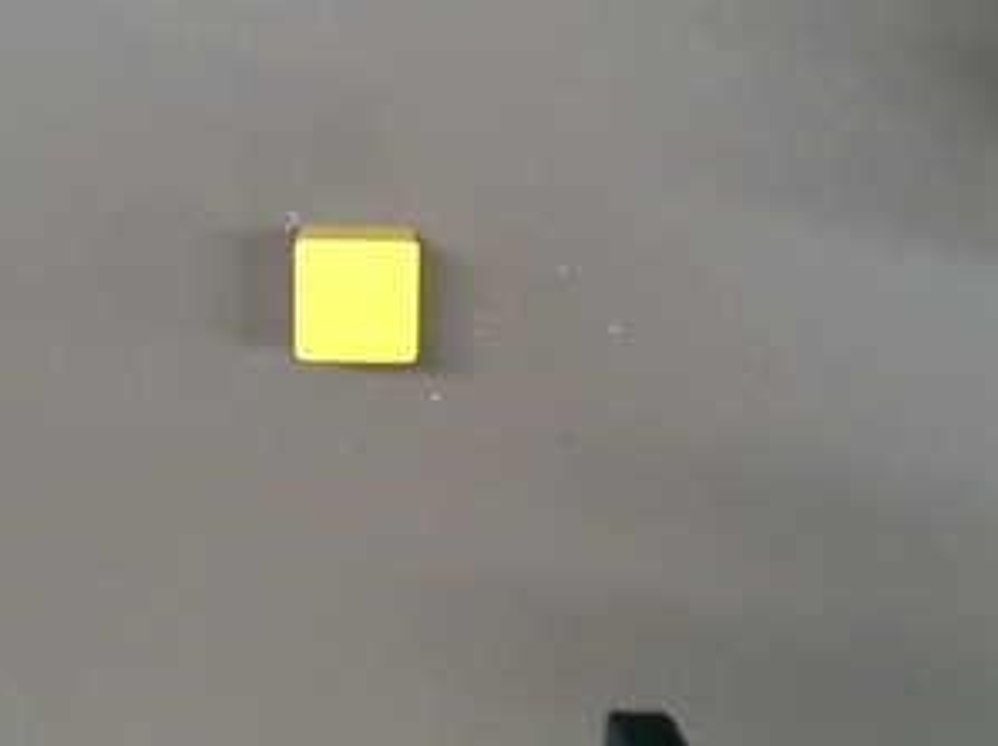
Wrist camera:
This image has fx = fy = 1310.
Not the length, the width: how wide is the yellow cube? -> 5.0 centimeters
